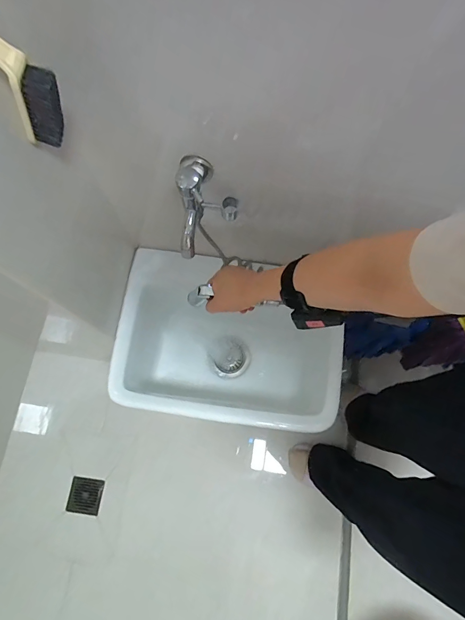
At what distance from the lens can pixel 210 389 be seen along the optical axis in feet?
3.156

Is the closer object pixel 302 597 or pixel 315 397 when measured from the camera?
pixel 315 397

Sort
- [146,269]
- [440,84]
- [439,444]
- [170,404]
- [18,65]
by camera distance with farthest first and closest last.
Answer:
[146,269] > [170,404] > [439,444] > [440,84] > [18,65]

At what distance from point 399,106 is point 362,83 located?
0.052 meters

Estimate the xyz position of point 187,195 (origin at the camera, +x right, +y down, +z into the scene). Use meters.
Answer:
(-0.059, -0.148, 0.466)

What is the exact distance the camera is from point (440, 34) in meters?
0.297

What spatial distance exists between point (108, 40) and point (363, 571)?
4.536 ft

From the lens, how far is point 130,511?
1213mm

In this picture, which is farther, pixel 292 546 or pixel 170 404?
pixel 292 546

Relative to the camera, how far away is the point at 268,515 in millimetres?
1266

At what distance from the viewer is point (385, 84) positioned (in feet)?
1.228

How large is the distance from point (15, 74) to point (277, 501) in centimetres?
133.5

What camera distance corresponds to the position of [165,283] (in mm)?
929

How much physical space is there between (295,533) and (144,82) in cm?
141.7

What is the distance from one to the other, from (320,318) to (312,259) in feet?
0.299

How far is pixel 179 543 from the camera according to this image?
49.33 inches

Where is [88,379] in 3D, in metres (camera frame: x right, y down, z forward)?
(-0.489, 0.237, 1.217)

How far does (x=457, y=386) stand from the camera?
22.77 inches

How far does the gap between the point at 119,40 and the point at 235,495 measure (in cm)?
128.9

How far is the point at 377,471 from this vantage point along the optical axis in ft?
2.999

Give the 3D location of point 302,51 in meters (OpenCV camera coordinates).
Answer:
(0.070, -0.259, 0.360)

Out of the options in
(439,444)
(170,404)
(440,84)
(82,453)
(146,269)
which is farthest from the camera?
(82,453)

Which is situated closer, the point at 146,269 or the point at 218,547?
the point at 146,269
